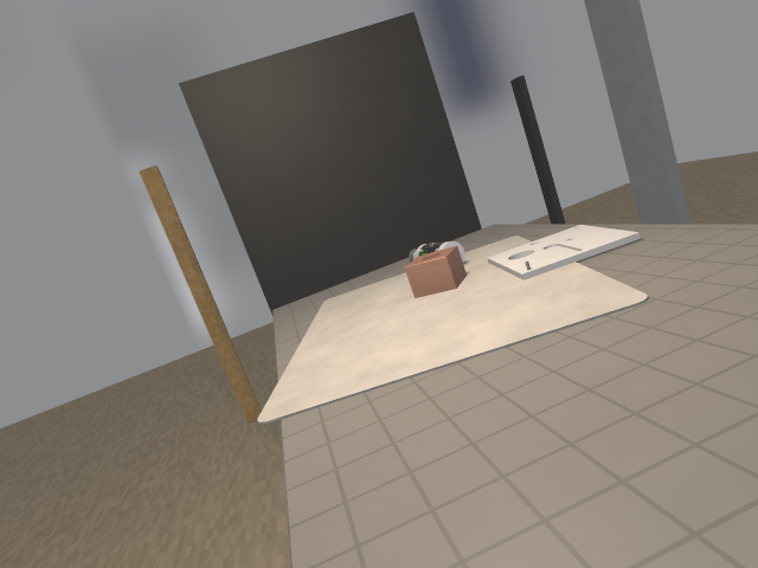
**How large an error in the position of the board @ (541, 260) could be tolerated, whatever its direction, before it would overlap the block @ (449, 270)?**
0.045 m

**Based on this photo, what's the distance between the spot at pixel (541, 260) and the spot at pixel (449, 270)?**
0.127 m

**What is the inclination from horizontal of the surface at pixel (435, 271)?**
90 degrees

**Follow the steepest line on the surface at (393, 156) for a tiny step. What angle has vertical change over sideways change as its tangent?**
90 degrees

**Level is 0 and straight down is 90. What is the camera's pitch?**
10 degrees

